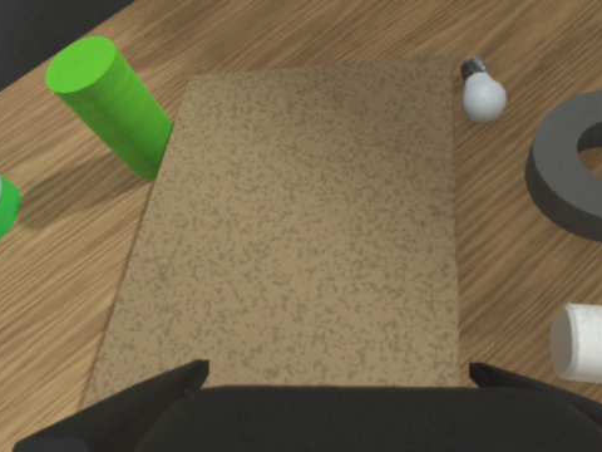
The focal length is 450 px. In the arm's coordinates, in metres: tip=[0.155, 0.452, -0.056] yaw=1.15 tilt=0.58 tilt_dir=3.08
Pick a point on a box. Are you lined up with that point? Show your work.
Box: at (299, 234)
Going straight down, the gripper lands at: (348, 378)
Gap right in the image: about -0.016 m
Gap up in the image: about 0.054 m
Image right, in the arm's axes = (cos(yaw), sin(yaw)) = (cos(1.15), sin(1.15)) = (0.408, 0.913)
Image up, in the arm's axes = (-sin(yaw), cos(yaw)) = (-0.913, 0.408)
Move = gap right * image right + gap up * image up = -0.016 * (0.408, 0.913) + 0.054 * (-0.913, 0.408) = (-0.056, 0.007) m
Target = tip + move = (0.155, 0.452) + (-0.056, 0.007) = (0.099, 0.459) m
Distance to move = sqrt((-0.056)^2 + 0.007^2) = 0.056 m
Lined up (within 0.02 m)? 0.056 >= 0.02, so no
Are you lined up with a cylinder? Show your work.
Cylinder: at (112, 103)
Going straight down, the gripper lands at: (348, 378)
Gap right in the image: about -0.099 m
Gap up in the image: about 0.116 m
Image right, in the arm's axes = (cos(yaw), sin(yaw)) = (cos(1.15), sin(1.15)) = (0.408, 0.913)
Image up, in the arm's axes = (-sin(yaw), cos(yaw)) = (-0.913, 0.408)
Move = gap right * image right + gap up * image up = -0.099 * (0.408, 0.913) + 0.116 * (-0.913, 0.408) = (-0.146, -0.043) m
Target = tip + move = (0.155, 0.452) + (-0.146, -0.043) = (0.009, 0.409) m
Distance to move = sqrt((-0.146)^2 + (-0.043)^2) = 0.152 m
Lined up (within 0.02 m)? 0.152 >= 0.02, so no
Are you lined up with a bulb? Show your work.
Bulb: at (480, 92)
Going straight down, the gripper lands at: (348, 378)
Gap right in the image: about 0.069 m
Gap up in the image: about 0.123 m
Image right, in the arm's axes = (cos(yaw), sin(yaw)) = (cos(1.15), sin(1.15)) = (0.408, 0.913)
Image up, in the arm's axes = (-sin(yaw), cos(yaw)) = (-0.913, 0.408)
Move = gap right * image right + gap up * image up = 0.069 * (0.408, 0.913) + 0.123 * (-0.913, 0.408) = (-0.084, 0.113) m
Target = tip + move = (0.155, 0.452) + (-0.084, 0.113) = (0.071, 0.565) m
Distance to move = sqrt((-0.084)^2 + 0.113^2) = 0.141 m
Lined up (within 0.02 m)? 0.141 >= 0.02, so no
